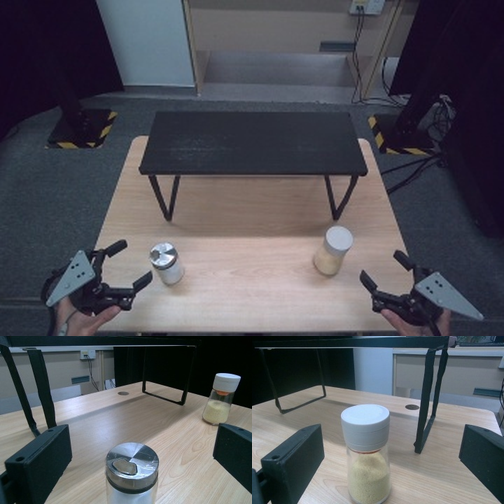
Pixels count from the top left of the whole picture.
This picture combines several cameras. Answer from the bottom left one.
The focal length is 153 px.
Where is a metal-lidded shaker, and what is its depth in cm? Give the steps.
Position in the image: (132, 472)
Opposite edges: (106, 473), (157, 473)
Size in pixels = 157 − 106 = 51 px
Physical size ≈ 5.5 cm
Depth = focal length × physical size / size in pixels = 153 × 5.5 / 51 = 16.5 cm
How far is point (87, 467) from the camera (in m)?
0.312
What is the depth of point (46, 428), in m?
0.443
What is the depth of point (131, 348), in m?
1.639
